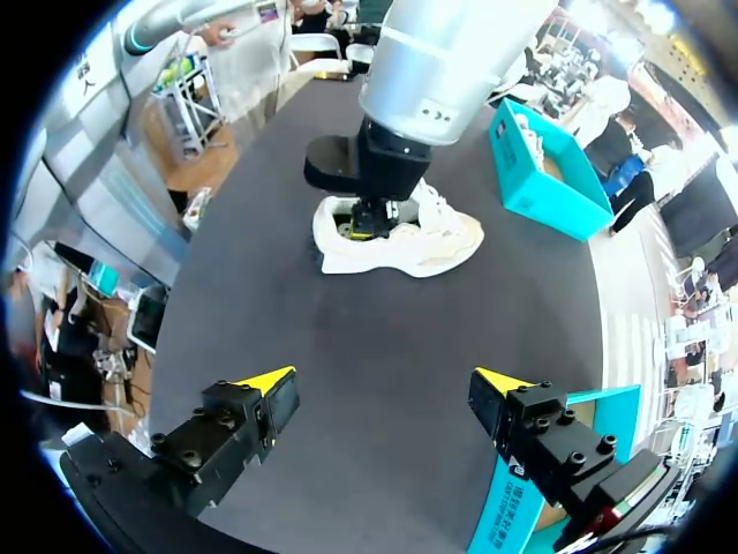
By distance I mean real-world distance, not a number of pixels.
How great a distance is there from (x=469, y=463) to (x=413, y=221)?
412mm

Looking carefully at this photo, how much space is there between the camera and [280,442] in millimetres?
286

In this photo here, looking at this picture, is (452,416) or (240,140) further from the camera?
(240,140)

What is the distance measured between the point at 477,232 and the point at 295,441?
1.470 ft

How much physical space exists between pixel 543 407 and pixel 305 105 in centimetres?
82.0

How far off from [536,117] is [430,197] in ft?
1.962

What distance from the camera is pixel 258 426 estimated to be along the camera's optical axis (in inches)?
2.64

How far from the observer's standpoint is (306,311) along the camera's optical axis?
0.363m

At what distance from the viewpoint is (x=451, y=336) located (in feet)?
1.251

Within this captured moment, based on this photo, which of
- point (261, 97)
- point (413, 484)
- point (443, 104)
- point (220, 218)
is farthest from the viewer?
point (261, 97)

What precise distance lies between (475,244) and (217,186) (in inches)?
66.83

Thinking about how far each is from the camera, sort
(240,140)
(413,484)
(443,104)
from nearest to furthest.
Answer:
(443,104)
(413,484)
(240,140)

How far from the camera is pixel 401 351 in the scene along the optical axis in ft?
1.189

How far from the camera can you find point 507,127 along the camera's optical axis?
486 mm

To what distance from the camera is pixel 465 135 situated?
591mm

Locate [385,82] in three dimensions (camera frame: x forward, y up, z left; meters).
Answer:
(0.131, 0.146, 0.000)

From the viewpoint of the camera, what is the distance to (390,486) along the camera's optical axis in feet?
0.925

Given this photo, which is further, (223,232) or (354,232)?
(223,232)

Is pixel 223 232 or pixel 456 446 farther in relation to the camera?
pixel 223 232

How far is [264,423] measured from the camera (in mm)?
72

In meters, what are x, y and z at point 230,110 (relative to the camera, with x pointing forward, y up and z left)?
(0.658, 0.722, 0.646)

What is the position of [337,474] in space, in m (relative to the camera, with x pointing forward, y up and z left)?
(0.280, -0.290, 0.073)

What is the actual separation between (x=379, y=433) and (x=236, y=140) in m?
1.231
